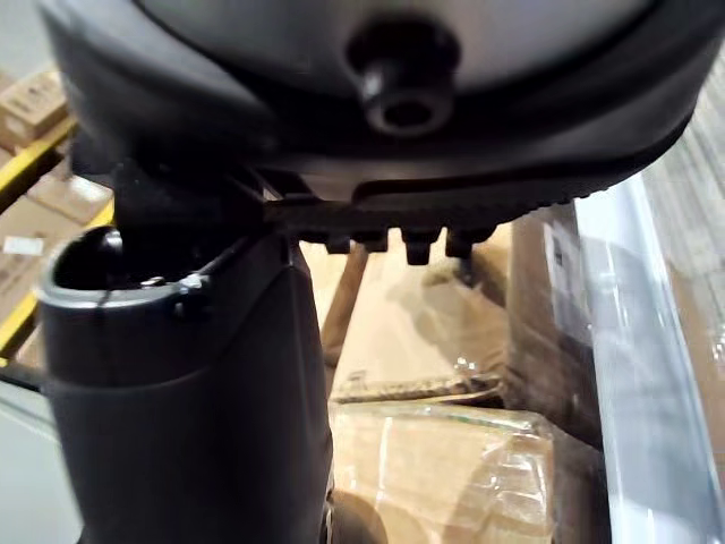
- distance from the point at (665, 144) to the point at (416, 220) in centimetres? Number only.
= 5
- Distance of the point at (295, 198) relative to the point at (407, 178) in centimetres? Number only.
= 2
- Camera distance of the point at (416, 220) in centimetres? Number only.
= 8
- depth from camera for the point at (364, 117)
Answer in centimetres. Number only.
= 5
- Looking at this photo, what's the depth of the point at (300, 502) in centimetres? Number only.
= 7
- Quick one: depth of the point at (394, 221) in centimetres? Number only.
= 8
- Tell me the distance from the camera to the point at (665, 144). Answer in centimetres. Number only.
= 6
